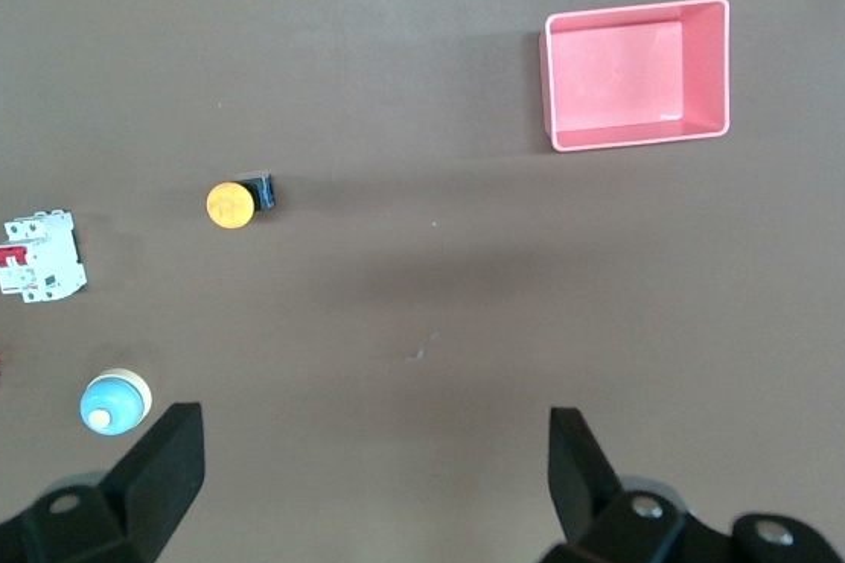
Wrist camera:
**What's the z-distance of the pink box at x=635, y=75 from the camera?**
about 21.1 in

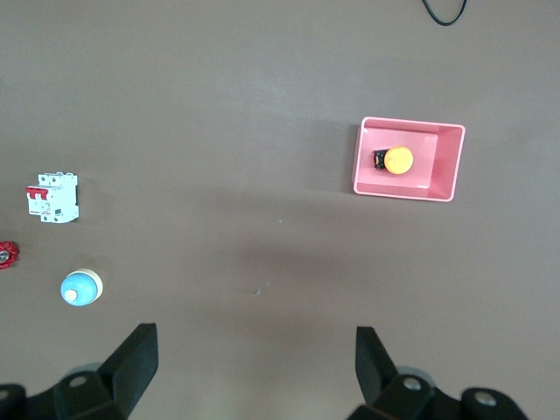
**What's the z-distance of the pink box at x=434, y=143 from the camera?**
about 21.2 in

